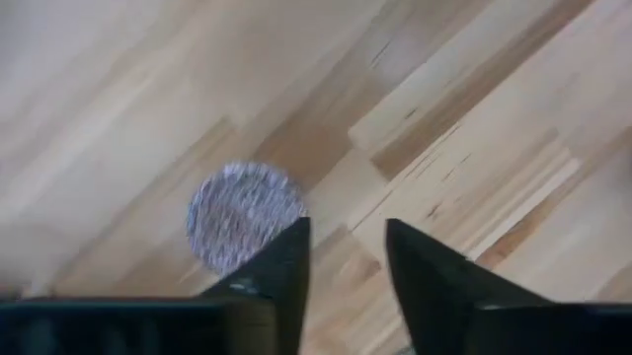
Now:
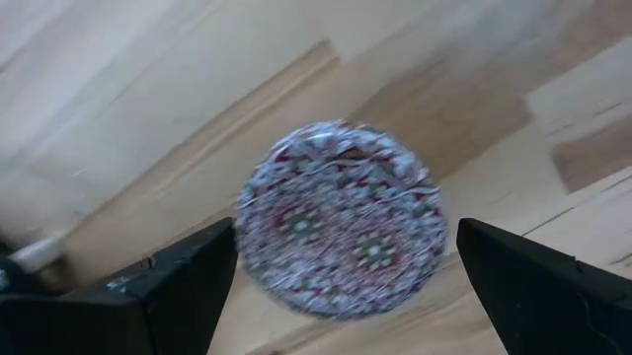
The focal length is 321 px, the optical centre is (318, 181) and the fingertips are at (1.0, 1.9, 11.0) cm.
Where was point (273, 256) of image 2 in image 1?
[212, 243]
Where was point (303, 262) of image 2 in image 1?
[230, 243]
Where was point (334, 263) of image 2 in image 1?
[247, 240]
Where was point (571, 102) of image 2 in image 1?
[375, 129]
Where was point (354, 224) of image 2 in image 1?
[253, 215]
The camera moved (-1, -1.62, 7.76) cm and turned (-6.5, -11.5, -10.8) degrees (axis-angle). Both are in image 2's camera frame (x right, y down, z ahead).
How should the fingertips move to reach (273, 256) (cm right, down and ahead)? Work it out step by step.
In image 1: (212, 243)
Lens distortion: small
Corrected for the turn = (212, 243) rotated by (6.5, 11.5, 10.8) degrees = (275, 190)
Shift in y = 190 - 256 = -66 px
Pixels from centre = 190 - 181 = 9 px
Depth = (focal length * move down - pixels from centre * move ahead) / shift = (321 * (-1.62) - 9 * 7.76) / (-66) = (-520.02 - 69.84) / (-66) = -589.86 / (-66) = 8.9 cm
Right of the camera = (x - centre x) * depth / focal length = (273 - 318) * 8.9 / 321 = -1.2 cm
Down from the camera = (y - centre y) * depth / focal length = (256 - 181) * 8.9 / 321 = 2.1 cm
Offset = (right, down, depth) - fingertips = (-1.2, 2.1, 8.9) - (1.0, 1.9, 11.0) = (-2.2, 0.2, -2.1) cm
Between the fingers? maybe
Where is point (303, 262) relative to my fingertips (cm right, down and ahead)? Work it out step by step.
In image 1: (230, 243)
Lens distortion: small
Corrected for the turn = (230, 243) rotated by (6.5, 11.5, 10.8) degrees = (291, 194)
Shift in y = 194 - 262 = -68 px
Pixels from centre = 194 - 181 = 13 px
Depth = (focal length * move down - pixels from centre * move ahead) / shift = (321 * (-1.62) - 13 * 7.76) / (-68) = (-520.02 - 100.88) / (-68) = -620.9 / (-68) = 9.1 cm
Right of the camera = (x - centre x) * depth / focal length = (303 - 318) * 9.1 / 321 = -0.4 cm
Down from the camera = (y - centre y) * depth / focal length = (262 - 181) * 9.1 / 321 = 2.3 cm
Offset = (right, down, depth) - fingertips = (-0.4, 2.3, 9.1) - (1.0, 1.9, 11.0) = (-1.4, 0.4, -1.9) cm
Between the fingers? yes
